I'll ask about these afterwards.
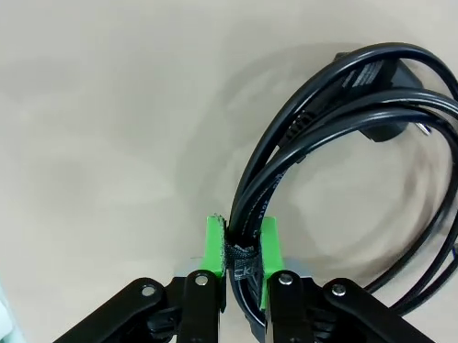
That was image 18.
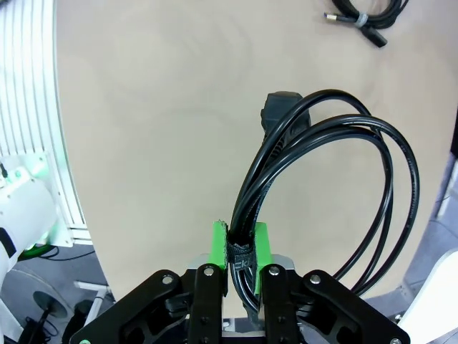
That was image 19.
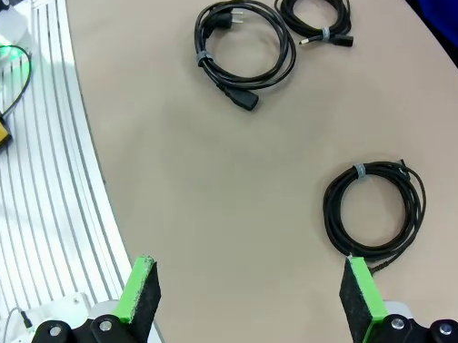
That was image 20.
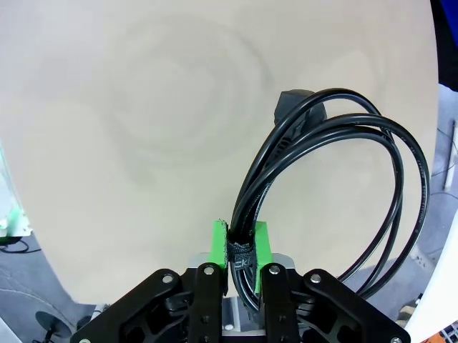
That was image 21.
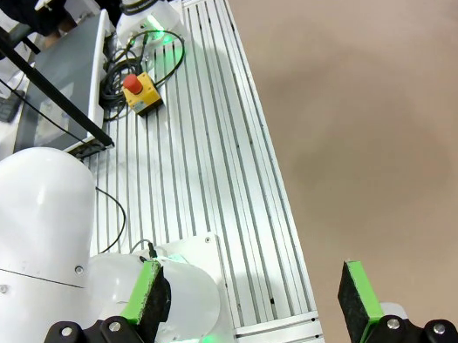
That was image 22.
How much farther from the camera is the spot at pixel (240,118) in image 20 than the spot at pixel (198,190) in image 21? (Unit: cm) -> 15.2
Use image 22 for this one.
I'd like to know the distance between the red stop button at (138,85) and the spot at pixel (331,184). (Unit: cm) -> 52.5
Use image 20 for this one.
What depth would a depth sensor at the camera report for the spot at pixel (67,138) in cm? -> 61.0
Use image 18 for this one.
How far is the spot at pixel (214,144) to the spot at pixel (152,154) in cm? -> 3.3
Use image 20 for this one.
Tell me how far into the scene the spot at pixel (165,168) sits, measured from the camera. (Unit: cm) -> 42.4
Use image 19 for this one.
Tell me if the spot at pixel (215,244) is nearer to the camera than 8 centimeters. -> No.
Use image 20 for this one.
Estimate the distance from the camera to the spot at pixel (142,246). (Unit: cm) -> 39.5
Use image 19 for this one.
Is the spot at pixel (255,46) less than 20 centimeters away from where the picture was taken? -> No.
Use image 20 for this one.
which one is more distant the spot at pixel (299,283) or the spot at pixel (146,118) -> spot at pixel (146,118)
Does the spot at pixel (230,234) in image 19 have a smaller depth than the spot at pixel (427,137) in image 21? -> Yes.
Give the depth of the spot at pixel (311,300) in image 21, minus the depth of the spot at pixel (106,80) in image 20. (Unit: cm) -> -37.8
